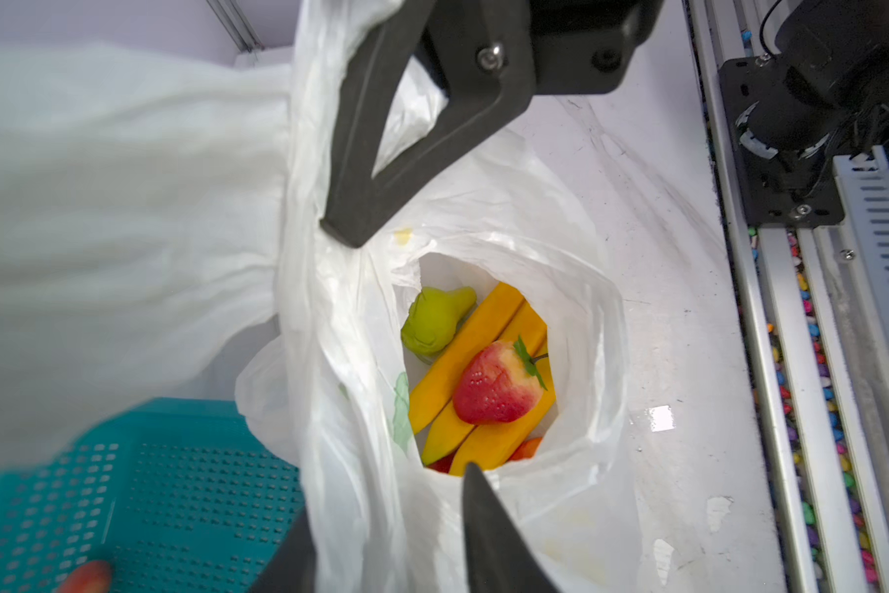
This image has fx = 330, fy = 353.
For the fingertips to be even with the teal basket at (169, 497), the arm must advance 18.2 cm.
For the fingers to point right at the teal basket, the wrist-cam view says move down.
Relative to the gripper, the teal basket is on the left.
